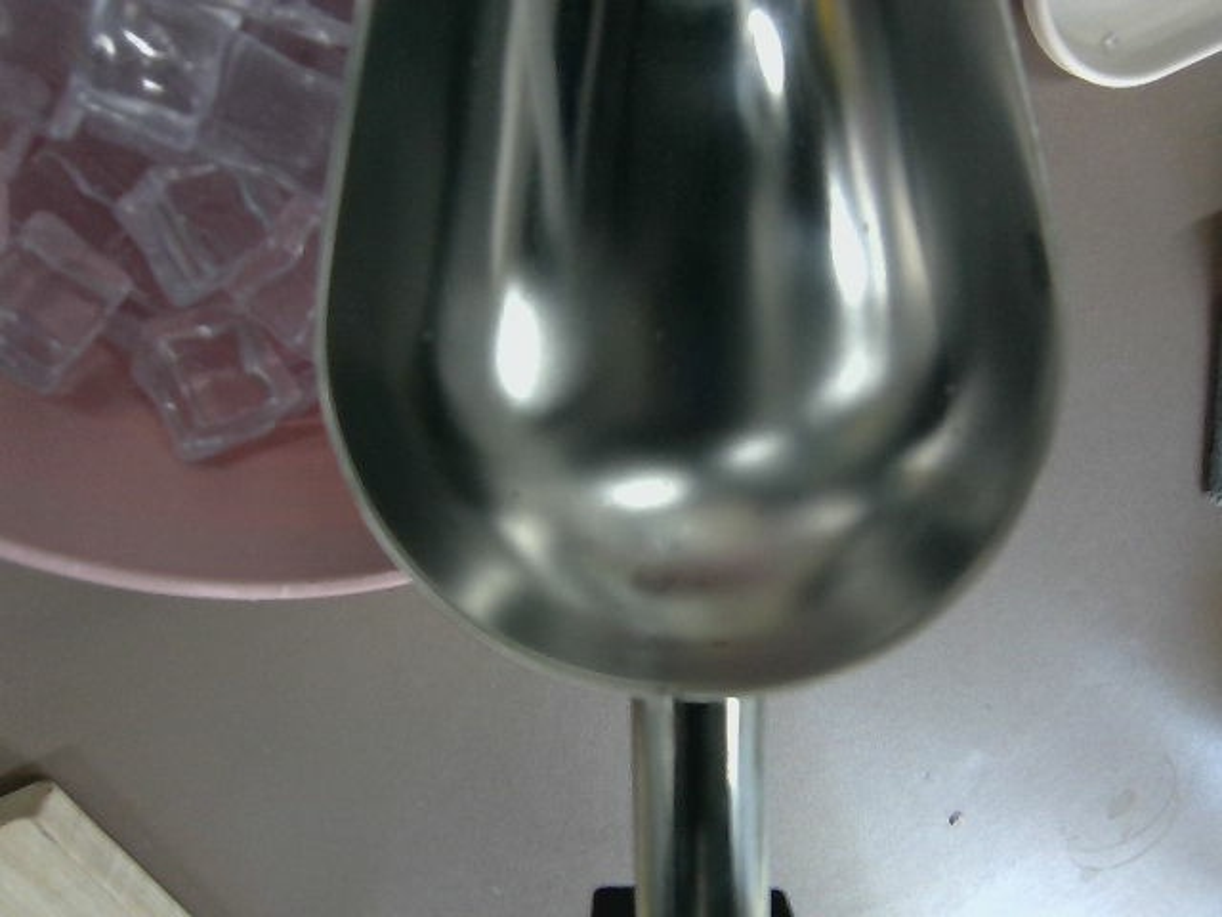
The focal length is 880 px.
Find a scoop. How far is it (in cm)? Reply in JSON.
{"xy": [690, 319], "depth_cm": 13.5}
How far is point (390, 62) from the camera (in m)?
0.118
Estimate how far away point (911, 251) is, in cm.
13.1
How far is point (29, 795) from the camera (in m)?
0.266
